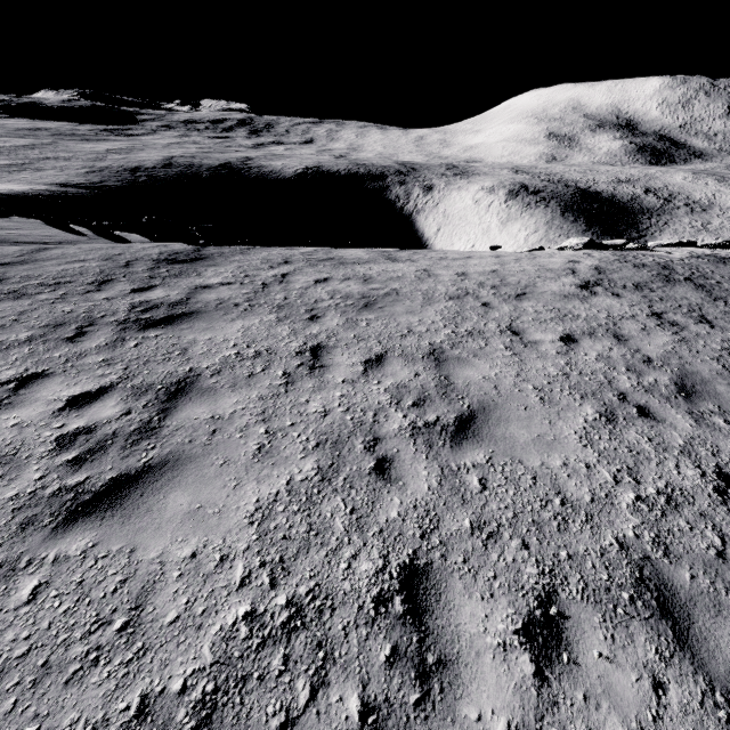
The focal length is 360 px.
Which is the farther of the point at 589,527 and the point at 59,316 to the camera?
the point at 59,316

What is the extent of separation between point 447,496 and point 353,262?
29.1 ft

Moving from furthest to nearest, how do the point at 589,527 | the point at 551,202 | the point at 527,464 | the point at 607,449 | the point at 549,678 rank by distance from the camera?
the point at 551,202 > the point at 607,449 > the point at 527,464 > the point at 589,527 > the point at 549,678

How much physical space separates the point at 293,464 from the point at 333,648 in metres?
1.84

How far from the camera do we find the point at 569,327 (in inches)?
308

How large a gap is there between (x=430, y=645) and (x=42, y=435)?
475 centimetres

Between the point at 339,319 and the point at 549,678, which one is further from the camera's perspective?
the point at 339,319

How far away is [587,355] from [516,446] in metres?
3.36

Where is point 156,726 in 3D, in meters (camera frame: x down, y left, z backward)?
(2.26, 1.31, -2.29)

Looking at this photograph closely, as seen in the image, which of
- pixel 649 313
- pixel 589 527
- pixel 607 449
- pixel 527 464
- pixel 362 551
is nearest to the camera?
pixel 362 551

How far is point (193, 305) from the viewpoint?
7.68 meters

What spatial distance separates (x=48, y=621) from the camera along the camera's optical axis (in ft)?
8.96

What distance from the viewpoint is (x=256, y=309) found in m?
7.67

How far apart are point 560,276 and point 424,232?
74.0 metres

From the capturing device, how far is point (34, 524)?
3.37 metres

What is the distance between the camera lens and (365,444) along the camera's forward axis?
449 centimetres

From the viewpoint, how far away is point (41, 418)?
179 inches

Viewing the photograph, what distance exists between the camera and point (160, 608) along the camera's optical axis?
284cm

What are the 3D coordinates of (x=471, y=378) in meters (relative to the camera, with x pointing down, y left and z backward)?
(0.21, -1.73, -5.91)

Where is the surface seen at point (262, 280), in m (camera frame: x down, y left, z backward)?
(-2.14, 2.57, -9.20)

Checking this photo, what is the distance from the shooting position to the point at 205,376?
550cm

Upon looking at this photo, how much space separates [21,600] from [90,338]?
15.1 ft

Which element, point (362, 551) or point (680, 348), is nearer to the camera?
point (362, 551)
